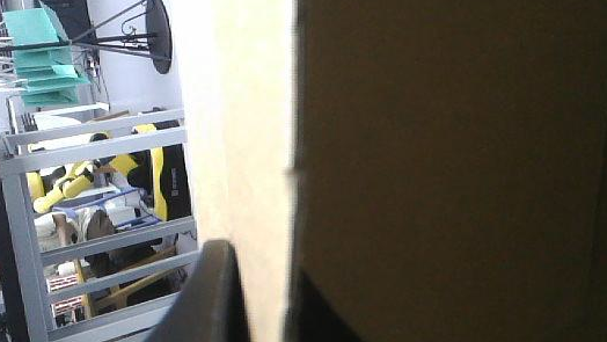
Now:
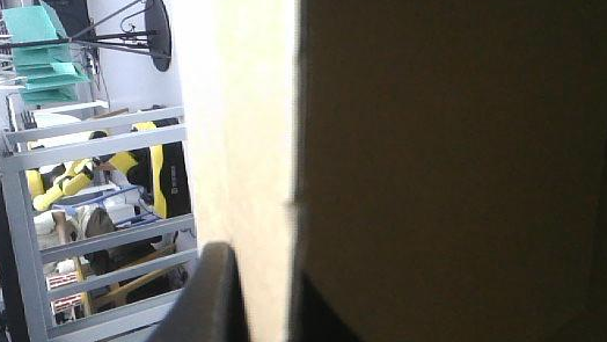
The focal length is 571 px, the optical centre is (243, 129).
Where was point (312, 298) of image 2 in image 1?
on the gripper
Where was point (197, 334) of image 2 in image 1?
on the gripper
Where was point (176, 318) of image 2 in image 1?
on the gripper
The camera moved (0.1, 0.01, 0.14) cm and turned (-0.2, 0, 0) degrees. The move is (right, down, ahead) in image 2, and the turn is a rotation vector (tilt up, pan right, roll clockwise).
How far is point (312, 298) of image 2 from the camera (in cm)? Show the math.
In image 1: it moves with the camera, so can't triangulate
Depth ≈ 9.0 cm
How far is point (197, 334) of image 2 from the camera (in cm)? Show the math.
In image 1: it moves with the camera, so can't triangulate
Depth ≈ 8.0 cm
